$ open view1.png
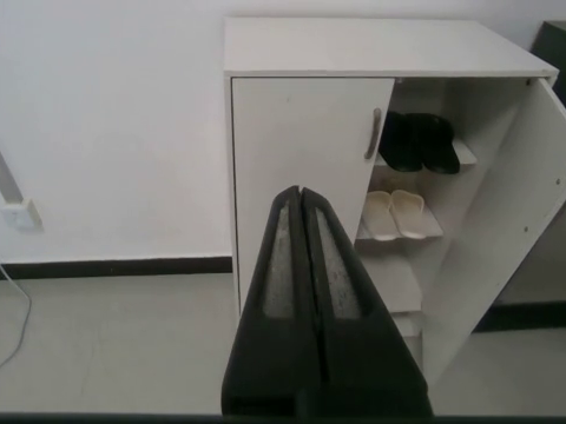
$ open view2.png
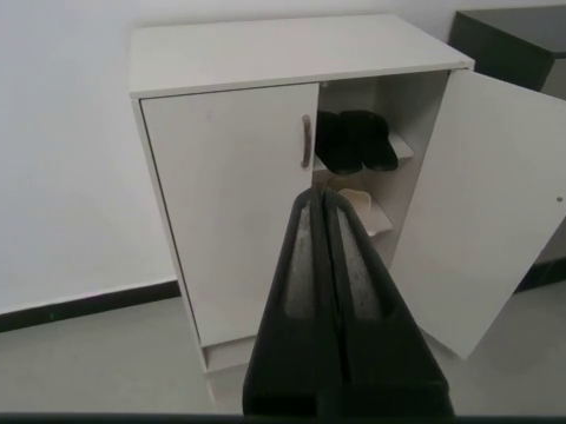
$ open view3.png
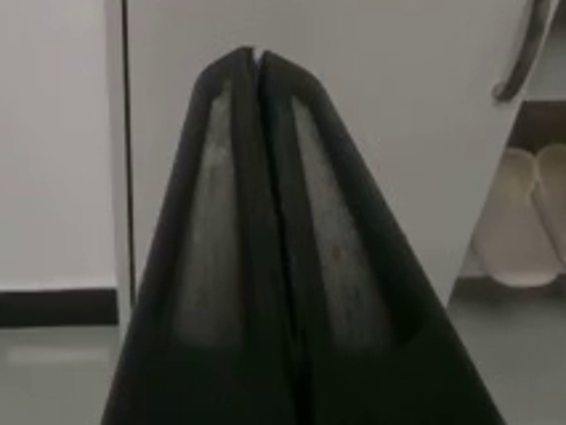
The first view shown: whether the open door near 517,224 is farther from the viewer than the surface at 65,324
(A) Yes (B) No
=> (B)
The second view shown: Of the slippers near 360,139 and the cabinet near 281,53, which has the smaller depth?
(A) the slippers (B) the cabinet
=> (B)
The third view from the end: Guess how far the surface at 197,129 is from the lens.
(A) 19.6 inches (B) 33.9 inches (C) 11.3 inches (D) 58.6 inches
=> (B)
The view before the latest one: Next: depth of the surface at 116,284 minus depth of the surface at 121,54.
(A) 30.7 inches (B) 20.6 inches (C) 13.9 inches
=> (C)
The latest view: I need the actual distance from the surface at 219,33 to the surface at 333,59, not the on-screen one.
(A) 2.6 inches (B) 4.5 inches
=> (A)
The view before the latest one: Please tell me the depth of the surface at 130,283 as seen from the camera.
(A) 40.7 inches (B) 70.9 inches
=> (A)
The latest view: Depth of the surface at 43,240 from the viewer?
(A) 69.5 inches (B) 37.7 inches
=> (B)
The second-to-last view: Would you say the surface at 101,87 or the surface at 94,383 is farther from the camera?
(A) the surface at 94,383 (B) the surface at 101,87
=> (A)
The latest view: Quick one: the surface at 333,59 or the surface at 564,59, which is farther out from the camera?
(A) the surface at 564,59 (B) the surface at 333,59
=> (A)
